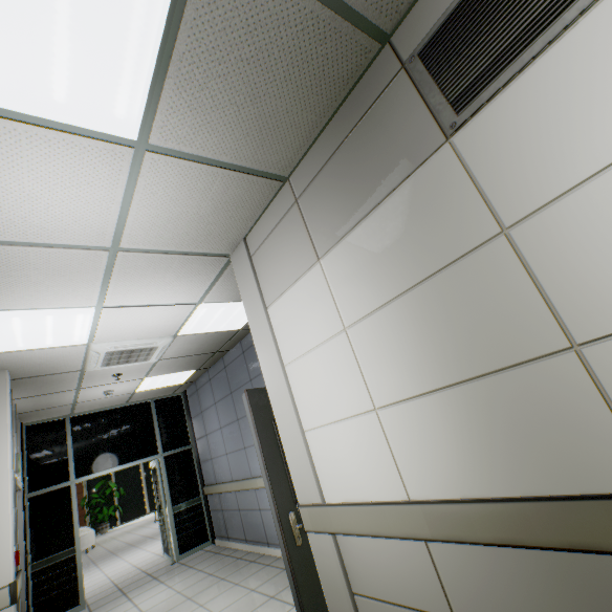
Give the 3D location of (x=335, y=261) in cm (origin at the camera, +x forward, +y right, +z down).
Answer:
(212, 18, -28)

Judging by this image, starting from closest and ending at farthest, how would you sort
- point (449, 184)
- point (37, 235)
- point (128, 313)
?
point (449, 184)
point (37, 235)
point (128, 313)

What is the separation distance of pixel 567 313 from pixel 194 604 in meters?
5.50

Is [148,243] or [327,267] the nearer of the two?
[327,267]

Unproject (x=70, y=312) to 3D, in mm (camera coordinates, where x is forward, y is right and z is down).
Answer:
(3143, -2247, 66)

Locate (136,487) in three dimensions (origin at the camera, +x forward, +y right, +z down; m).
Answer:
(17.51, -8.99, 9.63)

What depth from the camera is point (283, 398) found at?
8.41 feet

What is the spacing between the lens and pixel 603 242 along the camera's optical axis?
1144mm

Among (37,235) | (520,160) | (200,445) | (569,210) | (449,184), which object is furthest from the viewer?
(200,445)

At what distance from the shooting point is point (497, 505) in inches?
54.5

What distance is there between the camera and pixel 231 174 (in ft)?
7.26

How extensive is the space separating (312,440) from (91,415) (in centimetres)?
650

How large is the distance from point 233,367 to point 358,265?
14.9 feet

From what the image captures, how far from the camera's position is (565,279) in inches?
48.3

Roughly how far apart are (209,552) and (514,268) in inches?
300

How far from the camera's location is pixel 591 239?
1.17 metres

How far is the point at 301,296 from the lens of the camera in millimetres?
2397

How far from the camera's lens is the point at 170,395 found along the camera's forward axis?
25.8ft

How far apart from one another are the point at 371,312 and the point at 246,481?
16.2 feet

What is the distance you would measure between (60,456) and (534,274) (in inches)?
317

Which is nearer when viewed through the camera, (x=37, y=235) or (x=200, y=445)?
(x=37, y=235)

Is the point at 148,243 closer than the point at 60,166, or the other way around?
the point at 60,166

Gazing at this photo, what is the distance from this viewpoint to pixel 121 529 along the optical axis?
47.5 feet
